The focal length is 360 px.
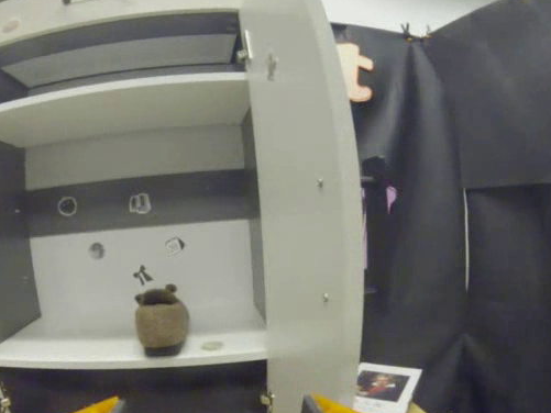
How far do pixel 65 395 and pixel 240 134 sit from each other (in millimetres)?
770

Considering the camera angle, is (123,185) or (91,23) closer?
(91,23)

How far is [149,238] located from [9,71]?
53.5 centimetres

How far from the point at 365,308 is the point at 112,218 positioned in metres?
0.817

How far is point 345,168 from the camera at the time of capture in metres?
0.240

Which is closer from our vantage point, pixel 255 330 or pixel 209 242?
pixel 255 330

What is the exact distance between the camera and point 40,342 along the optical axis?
471 mm

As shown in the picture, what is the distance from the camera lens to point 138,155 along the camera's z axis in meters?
0.726

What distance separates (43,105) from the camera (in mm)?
451

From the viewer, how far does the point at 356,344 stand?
0.775 feet

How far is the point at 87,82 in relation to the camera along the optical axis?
0.696 meters

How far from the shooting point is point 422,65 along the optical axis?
3.915 ft

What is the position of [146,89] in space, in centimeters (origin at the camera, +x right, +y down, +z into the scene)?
(-18.3, -21.0, 48.5)

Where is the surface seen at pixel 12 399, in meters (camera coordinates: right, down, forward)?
(-0.440, 0.359, 0.384)

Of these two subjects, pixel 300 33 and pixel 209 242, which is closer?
pixel 300 33

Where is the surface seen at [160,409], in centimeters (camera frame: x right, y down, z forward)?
(-21.2, 44.2, 54.6)

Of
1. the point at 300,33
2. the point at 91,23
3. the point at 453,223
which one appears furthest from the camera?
the point at 453,223

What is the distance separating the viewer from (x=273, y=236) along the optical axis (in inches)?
16.53

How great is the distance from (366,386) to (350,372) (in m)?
0.609

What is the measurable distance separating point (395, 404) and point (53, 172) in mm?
964

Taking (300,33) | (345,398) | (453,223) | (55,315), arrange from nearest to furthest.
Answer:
(345,398) → (300,33) → (55,315) → (453,223)

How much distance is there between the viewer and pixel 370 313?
106.9cm

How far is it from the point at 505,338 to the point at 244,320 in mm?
916
